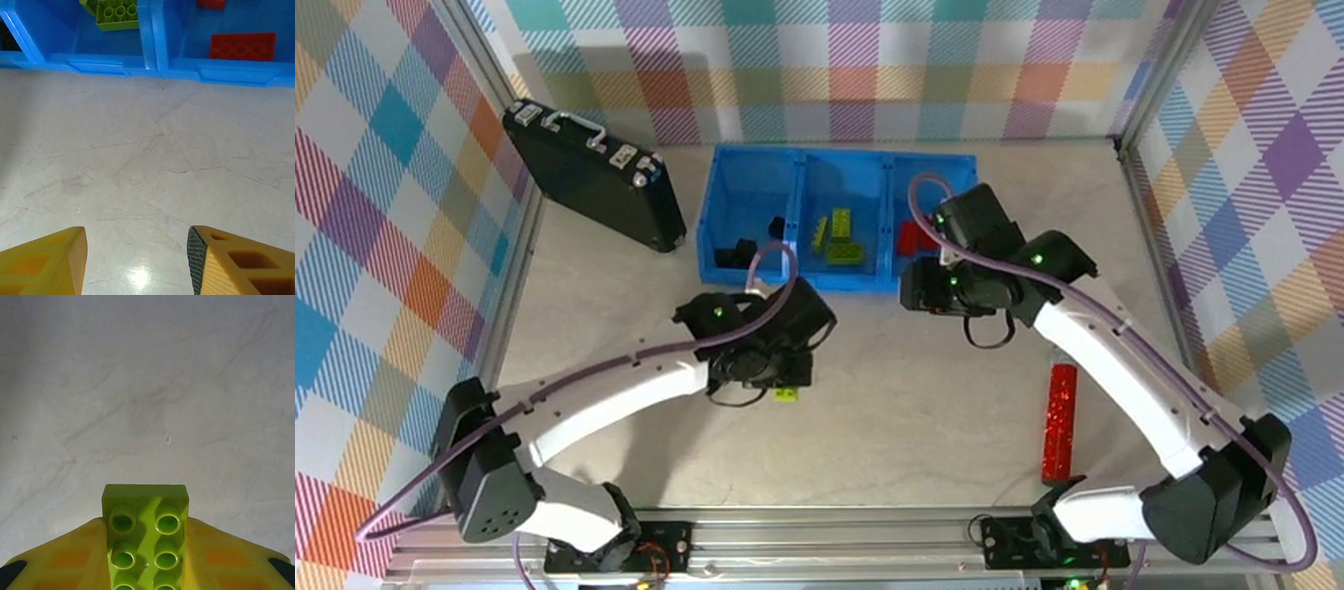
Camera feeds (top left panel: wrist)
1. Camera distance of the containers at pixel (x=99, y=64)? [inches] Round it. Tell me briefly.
The distance between the lens and the containers at pixel (x=99, y=64) is 11 inches.
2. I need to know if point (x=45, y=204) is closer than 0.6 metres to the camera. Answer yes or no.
yes
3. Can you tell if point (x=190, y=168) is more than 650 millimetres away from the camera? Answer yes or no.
no
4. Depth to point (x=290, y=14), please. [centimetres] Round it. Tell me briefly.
Point (x=290, y=14) sits 27 centimetres from the camera.
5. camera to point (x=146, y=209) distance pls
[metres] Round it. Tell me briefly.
The camera is separated from point (x=146, y=209) by 0.31 metres.
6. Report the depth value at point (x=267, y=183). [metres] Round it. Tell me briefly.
Seen from the camera, point (x=267, y=183) lies at a depth of 0.28 metres.
